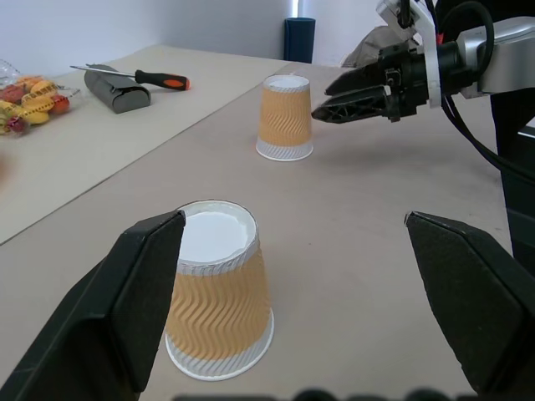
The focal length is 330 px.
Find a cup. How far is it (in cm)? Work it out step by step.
Pixel: (220, 319)
Endpoints: (213, 380), (235, 203)
Size in the image = sqrt((235 - 213)**2 + (380 - 203)**2) = 178 px
Real size ~ 10.6 cm
Depth = focal length * real size / size in the image = 330 * 10.6 / 178 = 19.7 cm
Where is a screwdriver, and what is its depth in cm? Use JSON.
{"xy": [177, 83], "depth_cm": 60.9}
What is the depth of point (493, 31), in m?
0.283
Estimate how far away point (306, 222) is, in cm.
31.3
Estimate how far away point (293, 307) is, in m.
0.236
